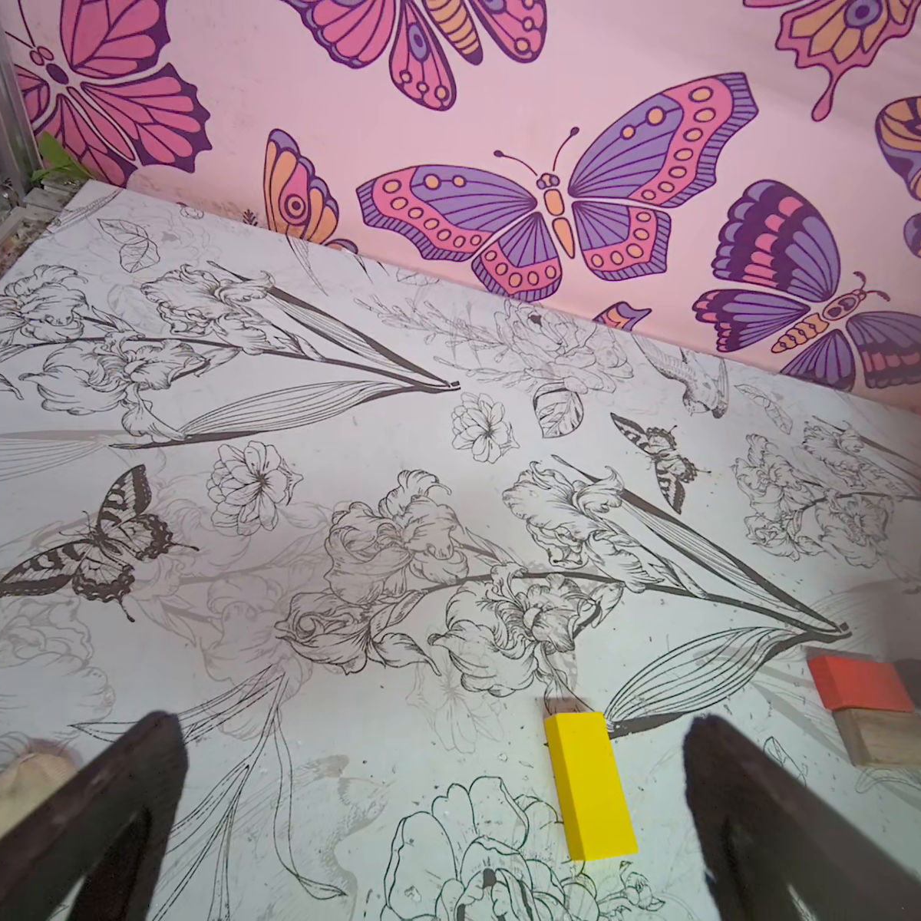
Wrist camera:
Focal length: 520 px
Query: Leave the leftmost of the two items and take the other. Which one gets taken, the plain-wood block at (887, 740) or the yellow rectangular block at (591, 791)?
Result: the plain-wood block
Query: Is the plain-wood block at (887, 740)'s pixel x-coordinate greater than half the image width?
Result: yes
Query: For a person standing opposite the camera and facing it, which side of the red block at (856, 685) is the yellow rectangular block at (591, 791) on from their point of view, left or right?
Result: right
